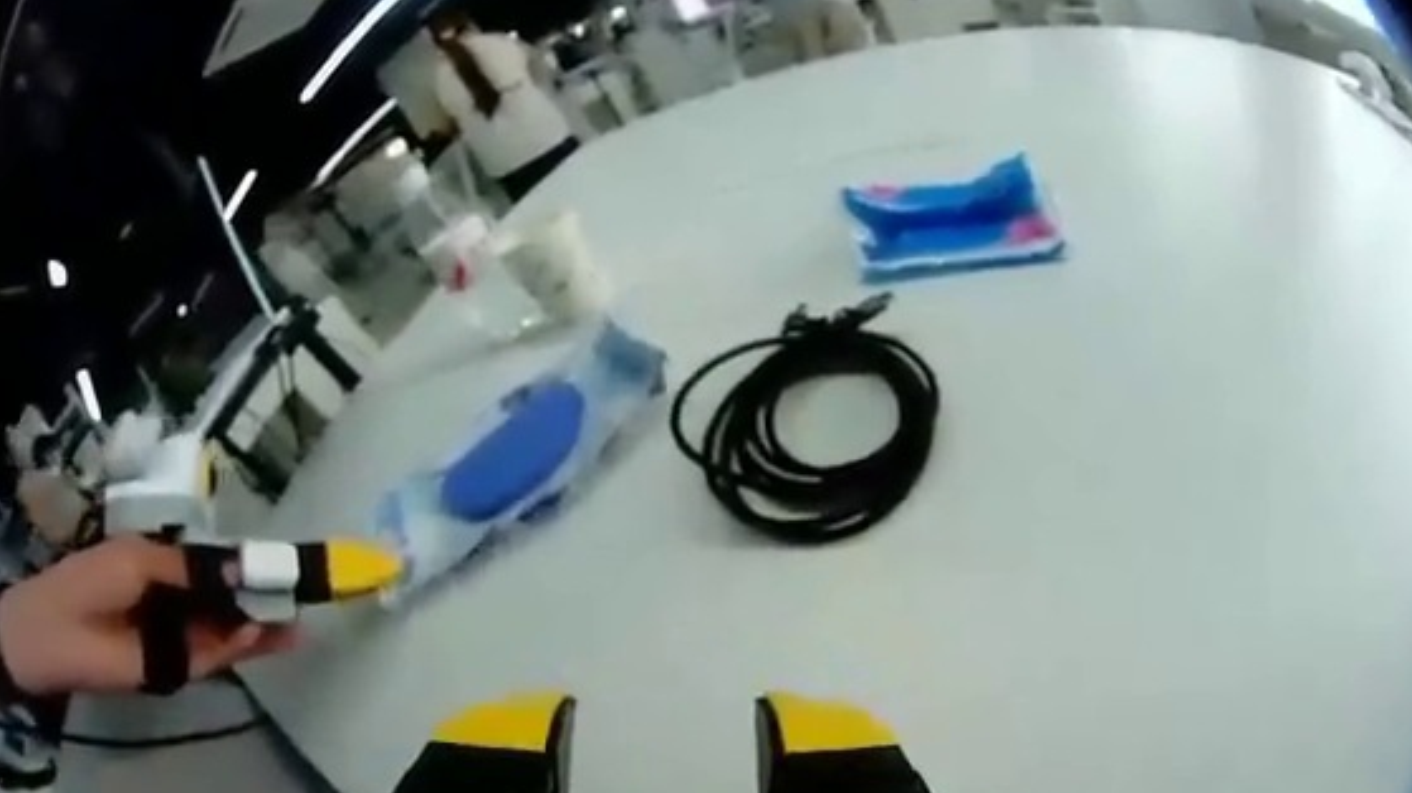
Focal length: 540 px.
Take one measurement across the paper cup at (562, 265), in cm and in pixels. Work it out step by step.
True span ≈ 5.8 cm
Edges: (519, 285), (589, 254)
Span in pixels = √((589 − 519)² + (285 − 254)²) = 77 px
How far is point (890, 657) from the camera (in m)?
0.148
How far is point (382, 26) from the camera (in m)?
3.107
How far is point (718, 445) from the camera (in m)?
0.243
